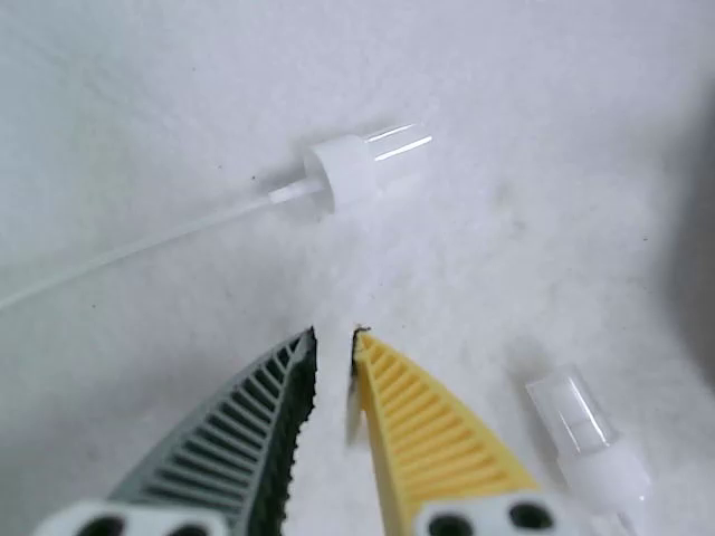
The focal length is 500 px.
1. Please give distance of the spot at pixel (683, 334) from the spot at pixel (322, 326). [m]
Around 0.119 m.
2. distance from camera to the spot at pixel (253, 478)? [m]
Around 0.086 m.
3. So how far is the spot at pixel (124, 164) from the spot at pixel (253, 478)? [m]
Around 0.129 m.
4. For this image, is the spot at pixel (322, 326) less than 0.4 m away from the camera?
Yes.
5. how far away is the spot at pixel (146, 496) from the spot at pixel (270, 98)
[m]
Around 0.142 m.
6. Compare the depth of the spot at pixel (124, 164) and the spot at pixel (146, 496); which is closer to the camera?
The spot at pixel (146, 496).
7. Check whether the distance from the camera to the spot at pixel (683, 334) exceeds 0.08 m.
Yes.
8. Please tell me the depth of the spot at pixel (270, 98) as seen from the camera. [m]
Around 0.184 m.
